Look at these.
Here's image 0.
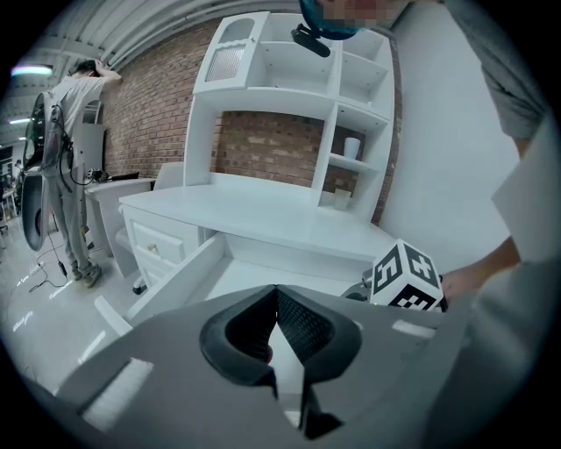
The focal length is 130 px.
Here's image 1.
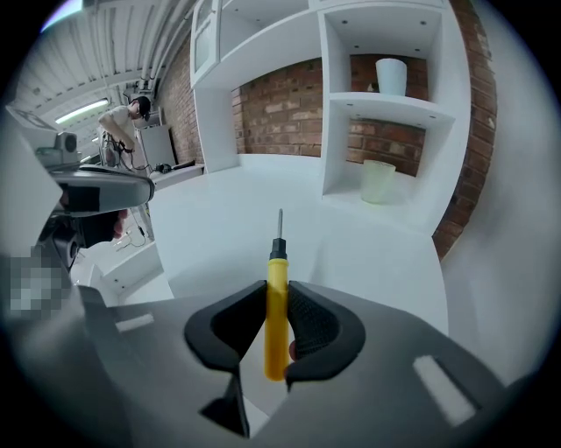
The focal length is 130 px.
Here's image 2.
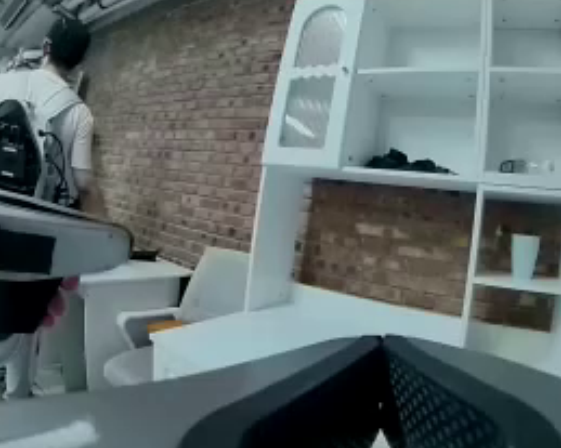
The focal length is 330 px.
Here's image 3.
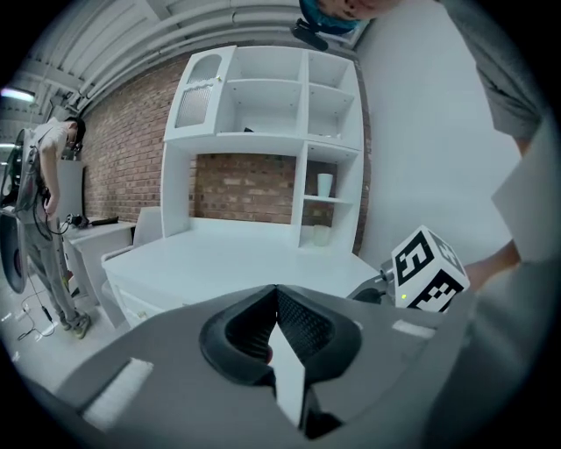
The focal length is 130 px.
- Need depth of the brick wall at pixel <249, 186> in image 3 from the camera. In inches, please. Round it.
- 34 in
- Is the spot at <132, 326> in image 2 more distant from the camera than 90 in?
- No
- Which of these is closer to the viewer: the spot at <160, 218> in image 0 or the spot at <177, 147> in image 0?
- The spot at <160, 218> in image 0
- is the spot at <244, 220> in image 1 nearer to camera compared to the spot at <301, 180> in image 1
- Yes
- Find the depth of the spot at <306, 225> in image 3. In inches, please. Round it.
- 33 in
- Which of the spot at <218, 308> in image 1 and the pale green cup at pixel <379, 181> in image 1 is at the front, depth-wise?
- The spot at <218, 308> in image 1
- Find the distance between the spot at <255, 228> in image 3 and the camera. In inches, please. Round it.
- 33 in
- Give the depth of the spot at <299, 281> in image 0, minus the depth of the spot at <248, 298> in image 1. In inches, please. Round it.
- 10 in
